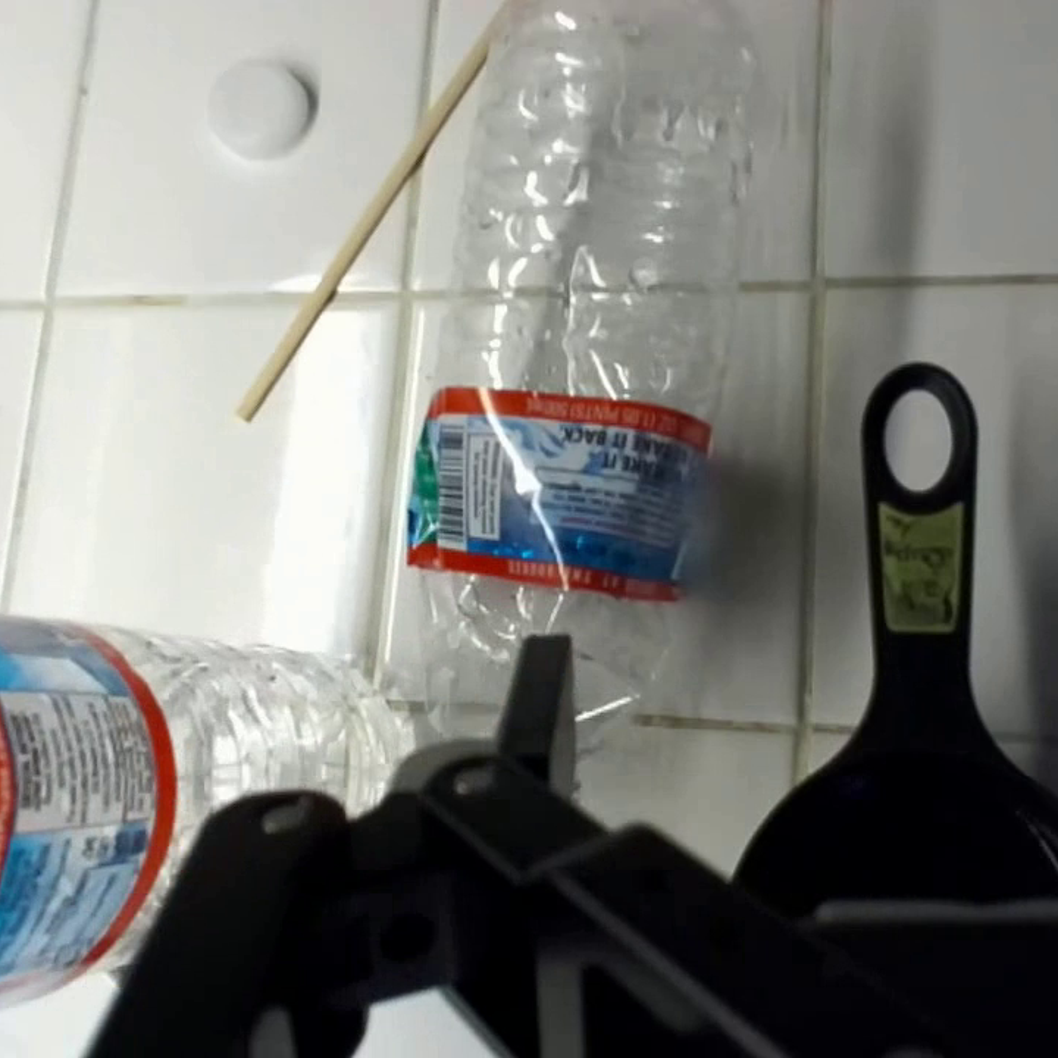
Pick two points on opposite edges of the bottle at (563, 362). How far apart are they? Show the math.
Real size ≈ 6.4 cm
Endpoints: (441, 342), (720, 388)
Size in pixels = √((720 - 441)² + (388 - 342)²) = 283 px
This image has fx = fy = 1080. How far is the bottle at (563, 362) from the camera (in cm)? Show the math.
Depth = focal length · real size / size in pixels = 1080 · 6.4 / 283 = 24.4 cm
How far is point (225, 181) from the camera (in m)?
0.318
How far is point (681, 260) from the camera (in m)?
0.242
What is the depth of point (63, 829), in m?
0.157
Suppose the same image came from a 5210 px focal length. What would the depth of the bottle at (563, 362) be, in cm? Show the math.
Depth = focal length · real size / size in pixels = 5210 · 6.4 / 283 = 117.8 cm
